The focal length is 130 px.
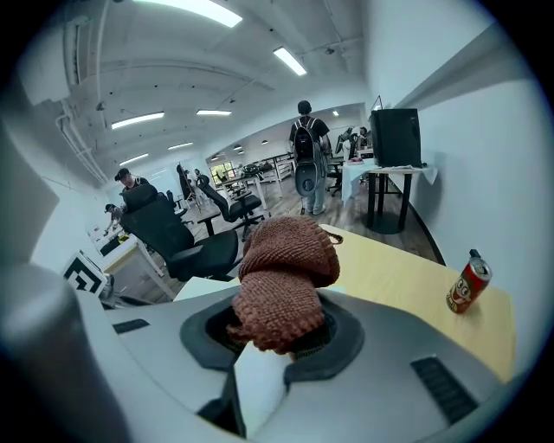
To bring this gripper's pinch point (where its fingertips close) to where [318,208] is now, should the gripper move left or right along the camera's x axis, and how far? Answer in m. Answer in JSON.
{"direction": "right", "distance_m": 0.653}

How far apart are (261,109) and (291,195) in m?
3.473

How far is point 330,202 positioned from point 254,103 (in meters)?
4.478

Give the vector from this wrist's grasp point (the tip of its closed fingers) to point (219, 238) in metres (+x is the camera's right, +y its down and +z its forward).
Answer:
(-0.511, 0.131, 1.035)

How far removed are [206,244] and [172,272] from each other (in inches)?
14.98

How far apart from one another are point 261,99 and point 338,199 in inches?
172.90

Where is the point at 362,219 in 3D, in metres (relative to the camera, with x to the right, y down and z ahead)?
(1.172, 0.013, 1.589)

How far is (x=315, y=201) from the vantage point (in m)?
1.908

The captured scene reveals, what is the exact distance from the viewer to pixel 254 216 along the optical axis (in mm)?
2350

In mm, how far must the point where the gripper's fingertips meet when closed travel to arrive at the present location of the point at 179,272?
1027

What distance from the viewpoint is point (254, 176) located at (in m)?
2.437

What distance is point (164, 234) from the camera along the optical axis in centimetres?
82.1

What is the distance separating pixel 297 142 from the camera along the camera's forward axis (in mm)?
1503

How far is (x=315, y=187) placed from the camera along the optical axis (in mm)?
1646

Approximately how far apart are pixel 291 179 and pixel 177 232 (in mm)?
4308

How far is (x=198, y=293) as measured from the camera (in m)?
0.220

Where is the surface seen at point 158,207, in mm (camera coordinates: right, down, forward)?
(-985, -94, 885)

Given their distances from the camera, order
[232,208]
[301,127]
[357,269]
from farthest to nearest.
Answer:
[232,208], [301,127], [357,269]

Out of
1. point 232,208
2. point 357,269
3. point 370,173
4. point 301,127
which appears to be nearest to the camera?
point 357,269

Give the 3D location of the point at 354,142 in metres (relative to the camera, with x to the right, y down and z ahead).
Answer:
(1.463, -1.418, 2.021)

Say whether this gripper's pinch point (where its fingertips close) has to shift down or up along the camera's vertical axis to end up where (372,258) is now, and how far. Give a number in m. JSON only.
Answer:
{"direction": "down", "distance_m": 0.044}

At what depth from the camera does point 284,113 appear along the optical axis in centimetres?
365.0

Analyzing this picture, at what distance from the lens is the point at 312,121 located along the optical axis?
1.361m

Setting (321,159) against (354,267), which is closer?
(354,267)

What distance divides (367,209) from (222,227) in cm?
257.9

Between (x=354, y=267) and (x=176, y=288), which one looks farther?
(x=176, y=288)

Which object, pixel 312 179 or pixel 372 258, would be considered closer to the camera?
pixel 372 258
